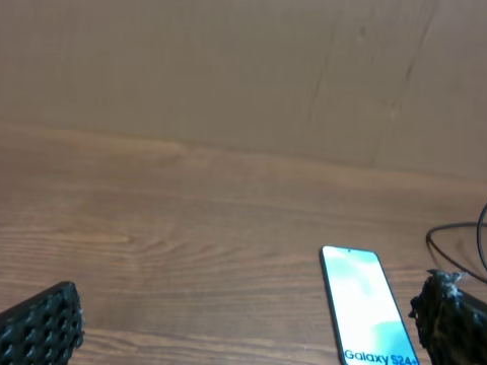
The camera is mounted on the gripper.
Determine how far the end effector tips are from the phone located at 373,341. Tell me briefly. Answer: Around 294 mm, I'd say.
